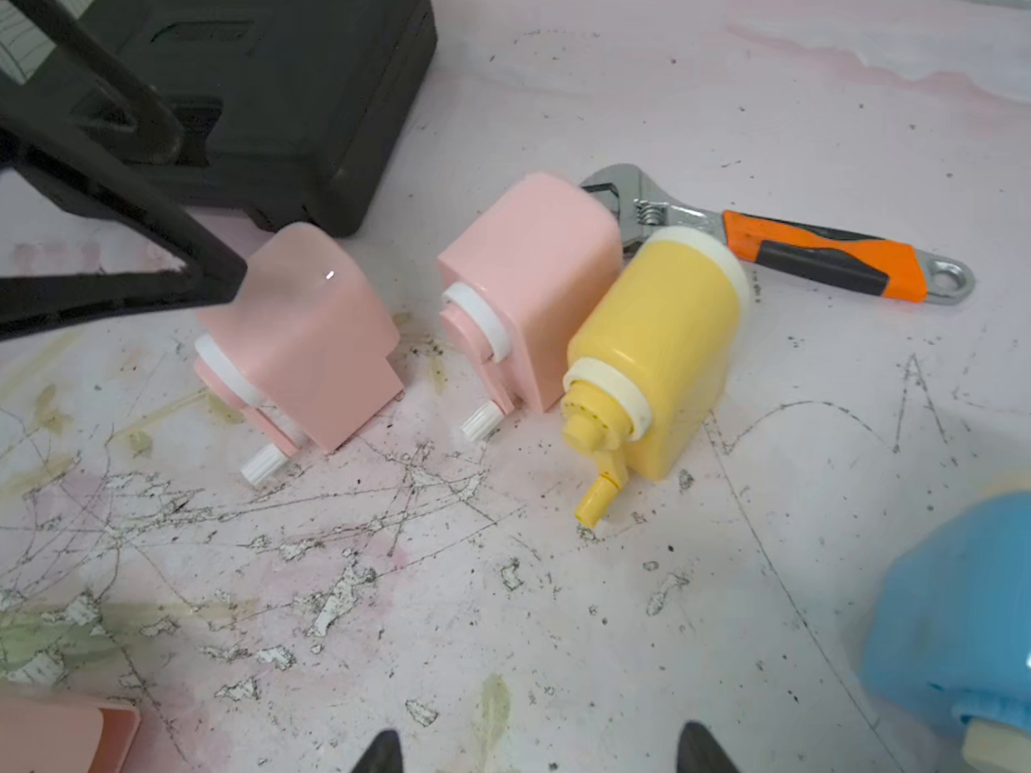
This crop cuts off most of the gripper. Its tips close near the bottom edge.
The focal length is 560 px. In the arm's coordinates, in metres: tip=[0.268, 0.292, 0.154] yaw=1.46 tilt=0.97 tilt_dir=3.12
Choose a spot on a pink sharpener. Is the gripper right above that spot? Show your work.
Pink sharpener: pixel (299, 342)
Going straight down, the gripper lands at: (579, 767)
Offset right in the image ≈ -0.105 m
Offset up in the image ≈ 0.140 m
Image right, in the arm's axes = (cos(yaw), sin(yaw)) = (cos(1.46), sin(1.46)) = (0.111, 0.994)
Image up, in the arm's axes = (-sin(yaw), cos(yaw)) = (-0.994, 0.111)
Move = offset right · image right + offset up · image up = -0.105 · (0.111, 0.994) + 0.140 · (-0.994, 0.111) = (-0.151, -0.089) m
Target = tip + move = (0.268, 0.292) + (-0.151, -0.089) = (0.117, 0.203) m
Length of the move = √((-0.151)² + (-0.089)²) = 0.175 m
Lined up (within 0.02 m)? 0.175 ≥ 0.02, so no
